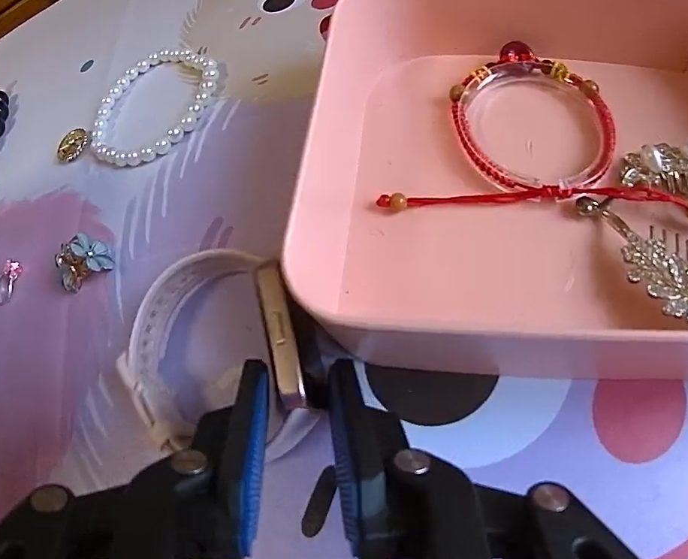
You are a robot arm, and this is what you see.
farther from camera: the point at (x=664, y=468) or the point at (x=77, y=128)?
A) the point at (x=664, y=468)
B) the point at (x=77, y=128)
B
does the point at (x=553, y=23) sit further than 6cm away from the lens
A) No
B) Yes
B
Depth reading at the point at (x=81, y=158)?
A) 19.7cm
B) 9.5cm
A
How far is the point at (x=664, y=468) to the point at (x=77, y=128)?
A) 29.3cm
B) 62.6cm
A
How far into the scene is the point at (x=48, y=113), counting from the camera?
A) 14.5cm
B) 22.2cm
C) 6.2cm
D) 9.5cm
B
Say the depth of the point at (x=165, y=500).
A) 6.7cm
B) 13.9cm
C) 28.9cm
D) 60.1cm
A
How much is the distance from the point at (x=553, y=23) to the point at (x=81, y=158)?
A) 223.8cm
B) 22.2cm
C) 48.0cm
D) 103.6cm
B
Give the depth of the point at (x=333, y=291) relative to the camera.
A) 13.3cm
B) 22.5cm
A
